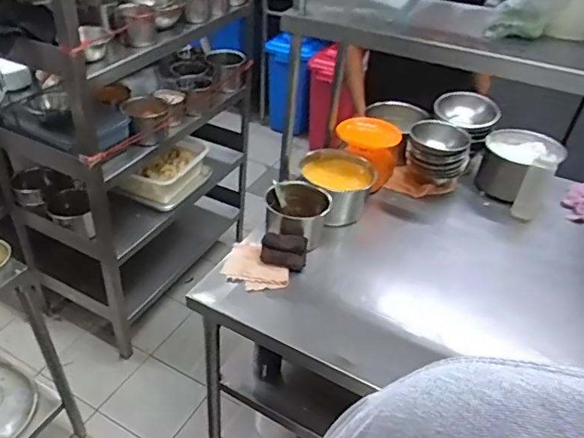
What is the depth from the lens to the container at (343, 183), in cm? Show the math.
Opposite edges: (338, 149), (338, 227)
Real size across the view ≈ 20.2 cm
Apparent size = 227 - 149 = 78 px
Focal length ≈ 510 px
Distance from the camera = focal length × real size / apparent size = 510 × 20.2 / 78 = 132.1 cm
